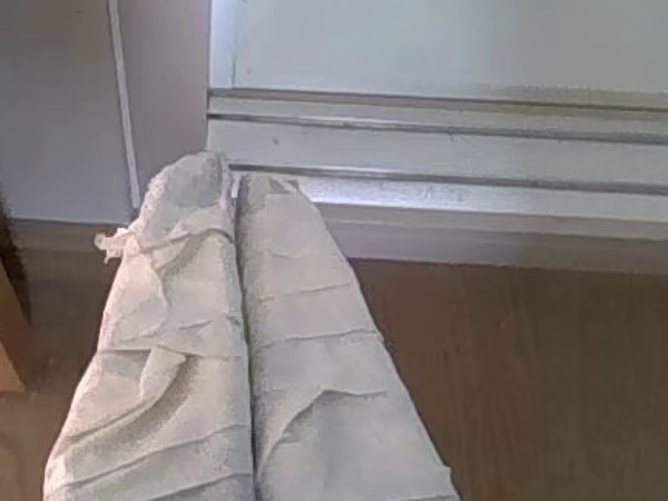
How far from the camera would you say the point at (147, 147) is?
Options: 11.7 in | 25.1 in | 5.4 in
25.1 in
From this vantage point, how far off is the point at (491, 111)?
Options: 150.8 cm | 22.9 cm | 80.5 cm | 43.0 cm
80.5 cm
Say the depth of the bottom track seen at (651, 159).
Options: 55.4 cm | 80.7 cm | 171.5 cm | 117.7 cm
80.7 cm
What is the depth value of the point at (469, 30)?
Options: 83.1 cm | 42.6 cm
83.1 cm
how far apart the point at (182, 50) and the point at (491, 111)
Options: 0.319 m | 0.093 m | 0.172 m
0.319 m
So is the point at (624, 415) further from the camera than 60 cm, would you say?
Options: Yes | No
Yes
